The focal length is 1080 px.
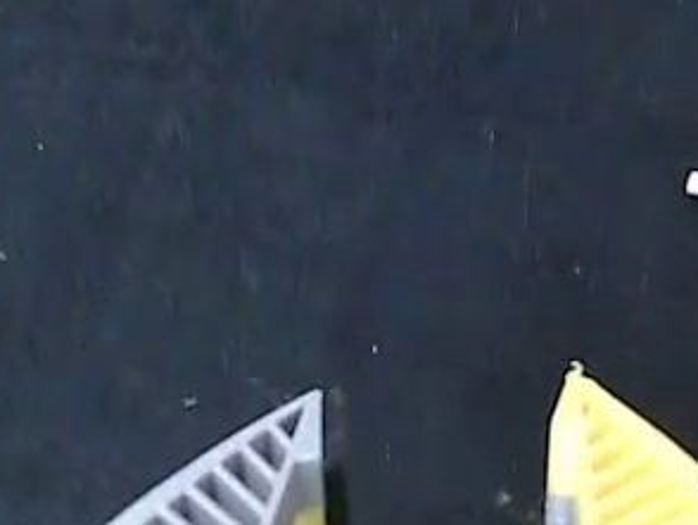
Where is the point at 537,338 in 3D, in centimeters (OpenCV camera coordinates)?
(3.1, 1.3, 17.7)

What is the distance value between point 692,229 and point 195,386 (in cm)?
8.7

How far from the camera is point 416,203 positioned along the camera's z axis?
18.4 centimetres

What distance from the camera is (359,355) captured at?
0.586 ft

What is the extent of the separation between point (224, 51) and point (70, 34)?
2.8 centimetres

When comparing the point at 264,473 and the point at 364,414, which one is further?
the point at 364,414

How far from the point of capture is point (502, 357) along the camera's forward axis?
0.177 m

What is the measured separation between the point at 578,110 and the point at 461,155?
0.071 ft

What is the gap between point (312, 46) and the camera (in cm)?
19.2

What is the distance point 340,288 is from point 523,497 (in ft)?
0.148

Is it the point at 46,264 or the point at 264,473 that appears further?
the point at 46,264

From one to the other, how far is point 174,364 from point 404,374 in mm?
38

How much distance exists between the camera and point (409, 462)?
0.572 ft

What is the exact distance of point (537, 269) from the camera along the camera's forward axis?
7.06 inches

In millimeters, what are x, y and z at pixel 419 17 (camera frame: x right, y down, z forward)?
(12, -44, 191)

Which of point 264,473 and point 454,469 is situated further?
point 454,469

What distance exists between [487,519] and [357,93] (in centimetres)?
7.5

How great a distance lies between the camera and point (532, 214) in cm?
18.2

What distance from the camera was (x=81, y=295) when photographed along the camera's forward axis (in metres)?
0.185

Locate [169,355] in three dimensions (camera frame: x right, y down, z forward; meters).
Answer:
(-0.030, 0.015, 0.182)

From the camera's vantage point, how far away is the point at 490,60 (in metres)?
0.189
